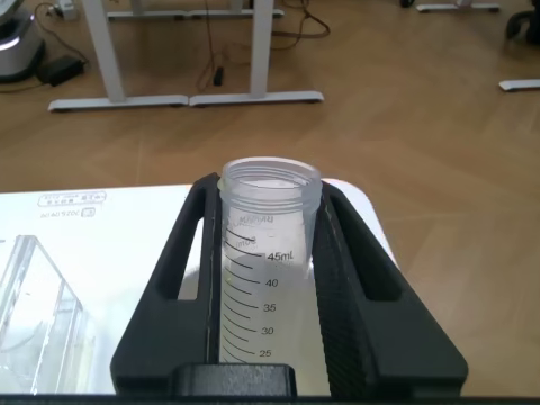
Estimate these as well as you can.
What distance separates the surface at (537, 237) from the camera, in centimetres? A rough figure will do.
122 centimetres.
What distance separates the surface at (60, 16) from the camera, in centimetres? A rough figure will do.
208 centimetres.
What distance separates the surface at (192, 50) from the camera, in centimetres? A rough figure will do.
190 centimetres.
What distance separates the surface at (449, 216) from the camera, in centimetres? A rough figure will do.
125 centimetres.
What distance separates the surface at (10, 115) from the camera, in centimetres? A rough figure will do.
144 centimetres.
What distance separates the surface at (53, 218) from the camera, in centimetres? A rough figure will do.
24 centimetres.
